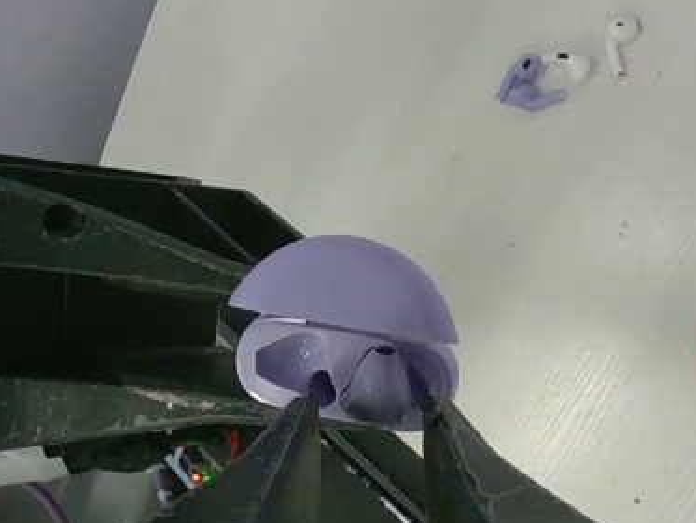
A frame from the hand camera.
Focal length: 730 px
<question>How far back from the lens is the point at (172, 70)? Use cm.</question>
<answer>64.3 centimetres, roughly.</answer>
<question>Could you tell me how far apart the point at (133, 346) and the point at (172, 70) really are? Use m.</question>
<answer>It comes to 0.483 metres.</answer>
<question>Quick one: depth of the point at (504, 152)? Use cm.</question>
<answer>It's roughly 44.5 centimetres from the lens.</answer>
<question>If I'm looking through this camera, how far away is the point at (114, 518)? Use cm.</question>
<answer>About 66.0 centimetres from the camera.</answer>
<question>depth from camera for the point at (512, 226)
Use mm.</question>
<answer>438 millimetres or so.</answer>
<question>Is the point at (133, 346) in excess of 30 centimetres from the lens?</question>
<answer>no</answer>
